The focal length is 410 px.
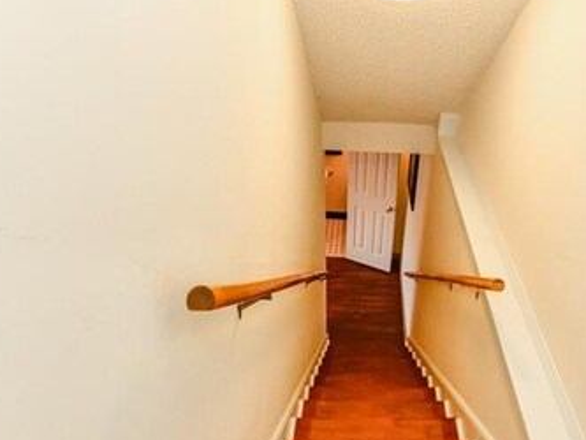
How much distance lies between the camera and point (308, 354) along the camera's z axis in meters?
2.98

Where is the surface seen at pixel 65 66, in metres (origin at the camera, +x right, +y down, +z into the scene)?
(-0.26, -0.19, 0.62)

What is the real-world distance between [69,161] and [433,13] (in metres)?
1.93

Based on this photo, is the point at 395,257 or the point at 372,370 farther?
the point at 395,257

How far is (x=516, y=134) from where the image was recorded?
1813 millimetres

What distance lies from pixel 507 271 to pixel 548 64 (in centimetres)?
90

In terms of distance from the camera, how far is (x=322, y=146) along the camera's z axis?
3950mm

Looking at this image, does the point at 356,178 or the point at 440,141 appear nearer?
the point at 440,141

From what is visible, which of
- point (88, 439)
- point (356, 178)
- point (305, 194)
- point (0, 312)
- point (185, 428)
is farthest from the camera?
point (356, 178)

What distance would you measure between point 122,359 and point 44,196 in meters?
0.30

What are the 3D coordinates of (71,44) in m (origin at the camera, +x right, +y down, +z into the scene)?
(-0.26, -0.22, 0.62)

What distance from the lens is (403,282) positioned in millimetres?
5690

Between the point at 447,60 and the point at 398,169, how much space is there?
386cm

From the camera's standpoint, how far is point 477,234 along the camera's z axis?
79.7 inches

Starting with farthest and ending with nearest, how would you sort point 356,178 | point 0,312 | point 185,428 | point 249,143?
point 356,178
point 249,143
point 185,428
point 0,312

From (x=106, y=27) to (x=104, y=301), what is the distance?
40cm

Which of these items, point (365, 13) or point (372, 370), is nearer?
point (365, 13)

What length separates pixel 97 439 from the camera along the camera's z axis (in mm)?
688

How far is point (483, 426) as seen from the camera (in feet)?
5.34

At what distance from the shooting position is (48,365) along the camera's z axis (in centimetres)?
60

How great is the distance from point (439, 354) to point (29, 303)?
9.47 feet

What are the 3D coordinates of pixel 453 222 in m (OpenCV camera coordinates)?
(1.19, 0.02, 2.82)

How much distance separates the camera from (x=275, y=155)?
1.83 m
